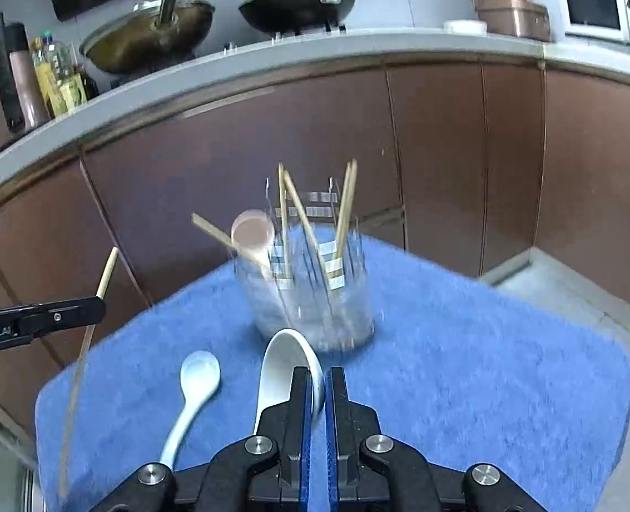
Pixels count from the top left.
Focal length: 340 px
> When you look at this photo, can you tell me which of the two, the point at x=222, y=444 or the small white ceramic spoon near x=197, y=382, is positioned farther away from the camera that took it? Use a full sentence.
Depth comparison of the point at x=222, y=444 and the small white ceramic spoon near x=197, y=382: the farther is the small white ceramic spoon near x=197, y=382.
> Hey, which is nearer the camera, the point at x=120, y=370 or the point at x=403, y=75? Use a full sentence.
Comparing how far the point at x=120, y=370 and the point at x=403, y=75 are from the camera, the nearer is the point at x=120, y=370.
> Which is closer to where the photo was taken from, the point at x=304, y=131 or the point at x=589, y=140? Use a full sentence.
Between the point at x=304, y=131 and the point at x=589, y=140, the one that comes first in depth is the point at x=304, y=131.
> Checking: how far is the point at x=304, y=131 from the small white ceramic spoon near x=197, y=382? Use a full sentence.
The 3D distance between the point at x=304, y=131 and the small white ceramic spoon near x=197, y=382 comes to 0.455 m.
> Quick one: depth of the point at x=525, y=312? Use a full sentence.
The distance from the camera to the point at x=525, y=312 comes out to 0.361 m.
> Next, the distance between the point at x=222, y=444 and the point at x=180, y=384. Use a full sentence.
The distance of the point at x=222, y=444 from the point at x=180, y=384 is about 0.108 m.
